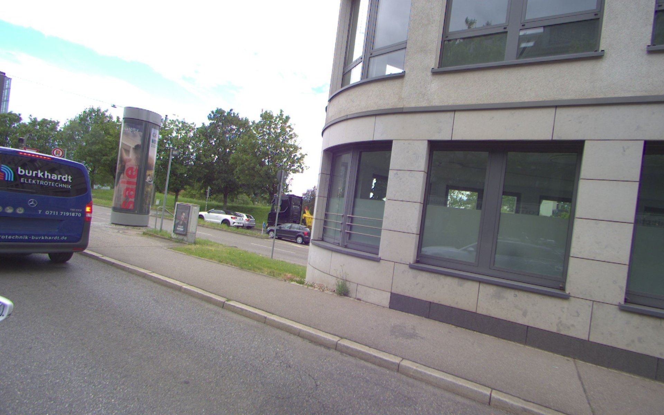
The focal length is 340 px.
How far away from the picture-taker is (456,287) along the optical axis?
521 cm

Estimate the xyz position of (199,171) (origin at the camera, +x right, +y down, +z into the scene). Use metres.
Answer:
(-15.36, -5.01, 39.13)

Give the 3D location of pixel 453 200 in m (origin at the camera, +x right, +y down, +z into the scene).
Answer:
(1.95, -0.26, 5.52)

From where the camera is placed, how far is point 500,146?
5.21 m

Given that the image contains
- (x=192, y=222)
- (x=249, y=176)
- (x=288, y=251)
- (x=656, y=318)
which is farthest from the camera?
(x=249, y=176)

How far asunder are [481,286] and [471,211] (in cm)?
113

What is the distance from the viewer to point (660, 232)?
167 inches

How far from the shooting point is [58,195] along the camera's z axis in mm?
5595

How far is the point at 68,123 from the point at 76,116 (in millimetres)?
2820

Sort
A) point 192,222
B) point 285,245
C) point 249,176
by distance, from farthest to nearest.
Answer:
point 249,176
point 285,245
point 192,222

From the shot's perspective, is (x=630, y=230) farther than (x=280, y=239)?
No

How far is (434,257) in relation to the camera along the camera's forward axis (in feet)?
18.4

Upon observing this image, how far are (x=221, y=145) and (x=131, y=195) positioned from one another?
27481mm

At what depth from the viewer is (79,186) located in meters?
5.88

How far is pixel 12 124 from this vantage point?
1936 inches

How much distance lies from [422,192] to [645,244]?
2898 millimetres

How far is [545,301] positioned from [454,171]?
5.04 metres

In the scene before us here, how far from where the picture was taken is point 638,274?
171 inches

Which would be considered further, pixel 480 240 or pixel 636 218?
pixel 480 240

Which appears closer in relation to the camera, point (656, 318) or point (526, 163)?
point (656, 318)

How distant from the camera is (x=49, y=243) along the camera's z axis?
5.57m

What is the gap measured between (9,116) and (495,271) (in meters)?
68.8

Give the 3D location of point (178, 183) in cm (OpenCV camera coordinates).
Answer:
(-1748, -361, 3839)
